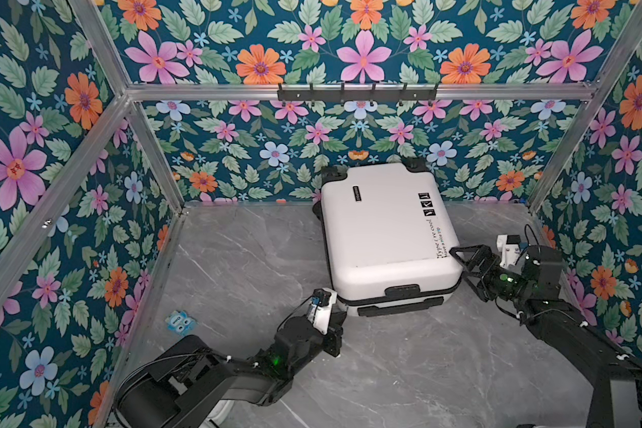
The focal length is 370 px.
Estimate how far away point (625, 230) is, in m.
0.884
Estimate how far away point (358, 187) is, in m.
0.957
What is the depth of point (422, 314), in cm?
97.1
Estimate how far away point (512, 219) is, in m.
1.188
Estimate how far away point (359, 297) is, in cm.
86.0
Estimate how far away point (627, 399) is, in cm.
43.6
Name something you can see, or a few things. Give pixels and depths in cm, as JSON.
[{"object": "black hook rail", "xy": [310, 93], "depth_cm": 93.7}]
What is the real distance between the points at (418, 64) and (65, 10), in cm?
77.1
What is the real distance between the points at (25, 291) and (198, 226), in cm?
53.6
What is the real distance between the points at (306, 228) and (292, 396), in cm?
50.4
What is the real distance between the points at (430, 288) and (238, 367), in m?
0.489
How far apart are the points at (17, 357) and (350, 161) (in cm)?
89.0
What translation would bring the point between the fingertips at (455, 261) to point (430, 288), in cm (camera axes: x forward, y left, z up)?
0.1, 5.9, -6.3
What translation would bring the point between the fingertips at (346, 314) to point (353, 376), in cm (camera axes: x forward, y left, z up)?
0.2, -1.4, -14.6
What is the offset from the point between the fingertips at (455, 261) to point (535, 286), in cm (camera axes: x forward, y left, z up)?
-18.6, -8.7, -3.4
